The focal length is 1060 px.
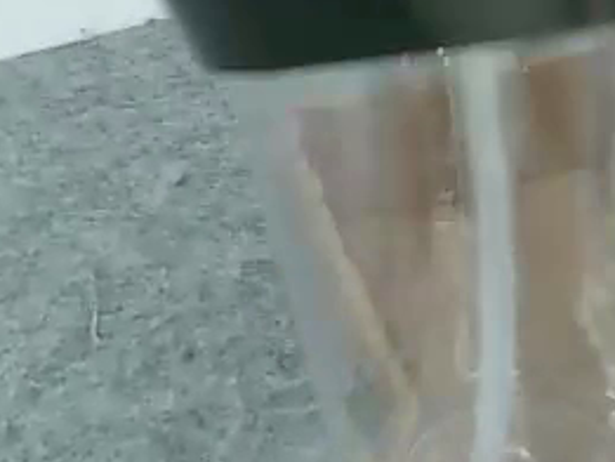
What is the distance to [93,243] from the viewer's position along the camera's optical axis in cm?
37.6

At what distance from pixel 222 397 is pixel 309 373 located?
27 millimetres

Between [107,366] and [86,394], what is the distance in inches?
0.47

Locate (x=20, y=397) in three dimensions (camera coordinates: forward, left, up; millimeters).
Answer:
(324, 87, -50)

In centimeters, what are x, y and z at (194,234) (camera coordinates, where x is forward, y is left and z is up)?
(37.5, 3.9, -0.1)

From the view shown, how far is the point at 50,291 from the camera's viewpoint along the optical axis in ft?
1.177

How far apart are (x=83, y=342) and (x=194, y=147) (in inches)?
4.13

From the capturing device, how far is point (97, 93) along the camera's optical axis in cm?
44.8

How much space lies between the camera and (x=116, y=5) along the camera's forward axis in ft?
1.575

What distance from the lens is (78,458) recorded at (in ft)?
0.999

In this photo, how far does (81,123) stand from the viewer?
433 mm

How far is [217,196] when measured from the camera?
1.283ft

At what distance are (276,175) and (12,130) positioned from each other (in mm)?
114

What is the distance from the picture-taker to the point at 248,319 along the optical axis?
341 mm

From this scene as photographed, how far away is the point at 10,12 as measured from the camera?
0.464 meters

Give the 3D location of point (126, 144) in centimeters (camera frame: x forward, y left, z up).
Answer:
(41.9, 7.0, 3.3)

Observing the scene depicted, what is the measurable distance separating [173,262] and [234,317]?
0.116 feet
